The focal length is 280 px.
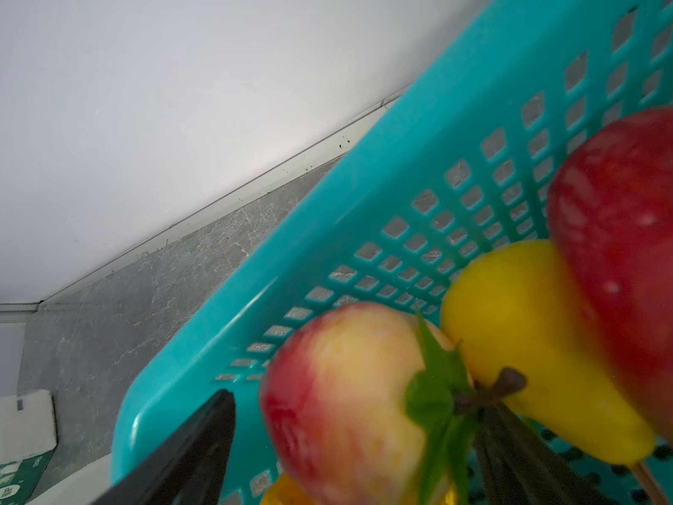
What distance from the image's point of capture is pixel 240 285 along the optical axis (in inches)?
3.42

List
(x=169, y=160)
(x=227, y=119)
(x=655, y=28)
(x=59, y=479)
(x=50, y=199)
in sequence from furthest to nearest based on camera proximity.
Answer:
(x=59, y=479) > (x=50, y=199) > (x=169, y=160) > (x=227, y=119) > (x=655, y=28)

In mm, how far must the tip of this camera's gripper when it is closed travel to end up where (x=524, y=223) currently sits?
88

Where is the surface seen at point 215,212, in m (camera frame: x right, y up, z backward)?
(-0.120, 0.038, -0.290)

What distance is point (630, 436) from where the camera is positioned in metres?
0.072

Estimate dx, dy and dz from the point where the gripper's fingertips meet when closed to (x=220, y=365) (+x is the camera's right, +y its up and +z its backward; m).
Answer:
(-0.045, 0.010, -0.008)

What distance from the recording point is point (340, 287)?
93 millimetres

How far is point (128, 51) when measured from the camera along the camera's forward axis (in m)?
0.152

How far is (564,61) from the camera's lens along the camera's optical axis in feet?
0.187

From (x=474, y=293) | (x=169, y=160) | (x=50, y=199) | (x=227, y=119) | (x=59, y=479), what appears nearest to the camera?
(x=474, y=293)

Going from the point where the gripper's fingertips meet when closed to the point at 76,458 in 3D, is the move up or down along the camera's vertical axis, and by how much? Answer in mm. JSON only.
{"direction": "down", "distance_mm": 197}

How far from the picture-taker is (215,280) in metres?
0.271

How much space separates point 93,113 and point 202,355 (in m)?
0.184

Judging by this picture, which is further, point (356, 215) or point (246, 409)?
point (246, 409)

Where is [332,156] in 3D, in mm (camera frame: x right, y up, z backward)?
(-3, 69, -213)

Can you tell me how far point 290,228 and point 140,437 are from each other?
0.101 metres

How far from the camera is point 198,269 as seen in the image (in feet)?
0.946

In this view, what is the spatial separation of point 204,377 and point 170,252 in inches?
10.10

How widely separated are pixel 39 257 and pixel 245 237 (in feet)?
1.114

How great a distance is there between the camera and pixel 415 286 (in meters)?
0.112

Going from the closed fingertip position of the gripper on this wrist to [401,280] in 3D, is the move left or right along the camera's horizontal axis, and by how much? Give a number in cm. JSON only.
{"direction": "right", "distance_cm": 2.0}

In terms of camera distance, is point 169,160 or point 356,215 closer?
point 356,215

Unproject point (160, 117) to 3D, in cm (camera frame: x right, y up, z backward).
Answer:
(-11.8, 8.5, -19.4)

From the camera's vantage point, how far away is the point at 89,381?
395mm

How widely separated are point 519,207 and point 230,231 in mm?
234

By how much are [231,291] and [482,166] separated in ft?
0.260

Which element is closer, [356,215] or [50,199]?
[356,215]
